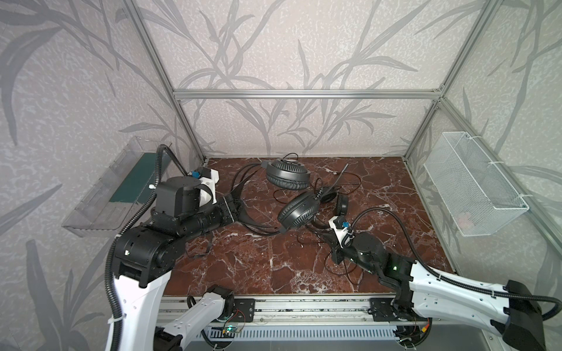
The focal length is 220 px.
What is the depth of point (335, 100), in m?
1.019
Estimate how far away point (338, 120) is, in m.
1.102
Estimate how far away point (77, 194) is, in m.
0.565
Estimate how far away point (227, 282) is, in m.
0.819
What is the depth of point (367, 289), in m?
0.801
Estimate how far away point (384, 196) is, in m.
1.069
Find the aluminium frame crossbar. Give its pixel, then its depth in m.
(177, 94), 0.957 m
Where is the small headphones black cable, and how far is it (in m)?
(335, 173), 1.160 m
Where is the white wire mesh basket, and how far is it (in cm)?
(474, 206), 79.0 cm
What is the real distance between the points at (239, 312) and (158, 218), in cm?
54.3
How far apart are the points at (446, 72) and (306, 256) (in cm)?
97.0
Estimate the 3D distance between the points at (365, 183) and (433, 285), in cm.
65.5
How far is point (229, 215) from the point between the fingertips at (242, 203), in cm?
10.9
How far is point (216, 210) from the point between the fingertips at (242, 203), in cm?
11.2
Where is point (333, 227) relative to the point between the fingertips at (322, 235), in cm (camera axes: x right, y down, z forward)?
2.1, -5.2, -10.1
